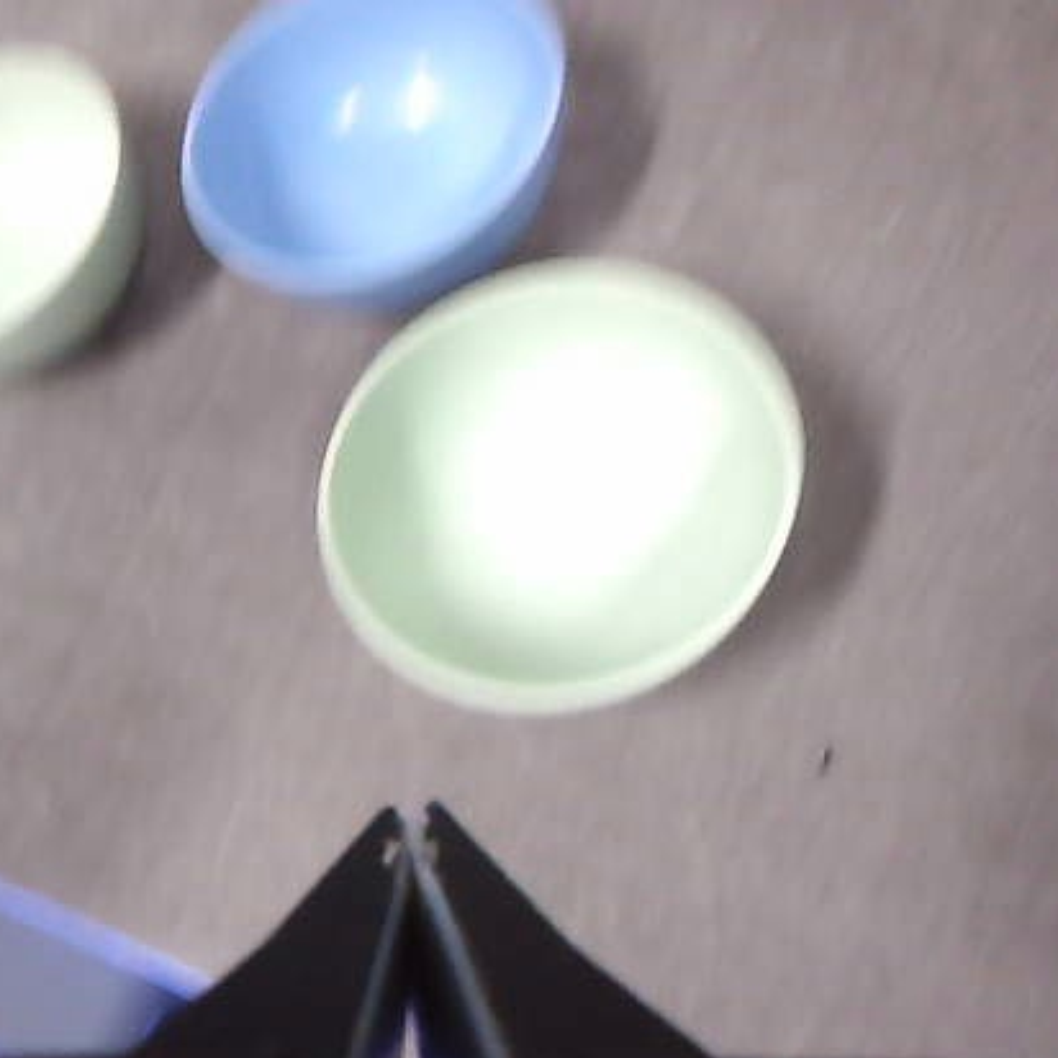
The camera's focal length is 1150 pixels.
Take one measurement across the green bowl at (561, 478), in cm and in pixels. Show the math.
True size ≈ 14.1 cm
Edges: (319, 486), (802, 486)
Apparent size = 802 - 319 = 483 px
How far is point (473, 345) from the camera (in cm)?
36.8
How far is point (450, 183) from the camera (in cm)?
44.1
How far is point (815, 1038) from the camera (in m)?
0.308
